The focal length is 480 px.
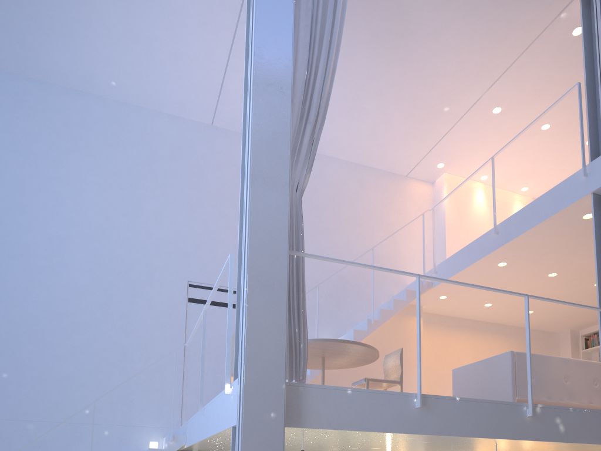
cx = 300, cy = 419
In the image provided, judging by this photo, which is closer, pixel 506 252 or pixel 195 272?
pixel 506 252

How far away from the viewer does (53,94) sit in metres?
3.34

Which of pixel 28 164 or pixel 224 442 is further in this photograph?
pixel 28 164

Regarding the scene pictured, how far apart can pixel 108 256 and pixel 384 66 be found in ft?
7.30

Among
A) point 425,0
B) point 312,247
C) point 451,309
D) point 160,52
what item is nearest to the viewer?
point 425,0

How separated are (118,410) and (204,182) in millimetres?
1838

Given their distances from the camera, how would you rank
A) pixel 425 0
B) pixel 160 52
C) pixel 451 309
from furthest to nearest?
1. pixel 451 309
2. pixel 160 52
3. pixel 425 0

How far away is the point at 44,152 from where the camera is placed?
10.7 ft

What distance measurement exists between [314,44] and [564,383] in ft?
6.77

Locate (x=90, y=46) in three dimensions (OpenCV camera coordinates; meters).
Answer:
(-1.33, -2.36, 3.05)

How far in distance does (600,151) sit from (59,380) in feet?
11.3

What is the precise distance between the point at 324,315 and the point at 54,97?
2407 millimetres

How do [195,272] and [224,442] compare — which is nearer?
[224,442]

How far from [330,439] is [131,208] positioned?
2.40 meters

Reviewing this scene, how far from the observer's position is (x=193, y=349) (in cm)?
349

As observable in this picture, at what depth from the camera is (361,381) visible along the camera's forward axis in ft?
8.87

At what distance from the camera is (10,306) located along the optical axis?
122 inches

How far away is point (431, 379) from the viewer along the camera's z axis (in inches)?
170

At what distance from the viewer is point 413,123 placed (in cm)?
366

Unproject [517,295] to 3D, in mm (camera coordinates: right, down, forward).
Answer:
(963, -552, 2139)

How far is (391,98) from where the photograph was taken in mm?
3427

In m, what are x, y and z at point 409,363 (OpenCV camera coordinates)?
(0.92, -0.47, 4.09)

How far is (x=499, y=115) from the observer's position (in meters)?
3.57
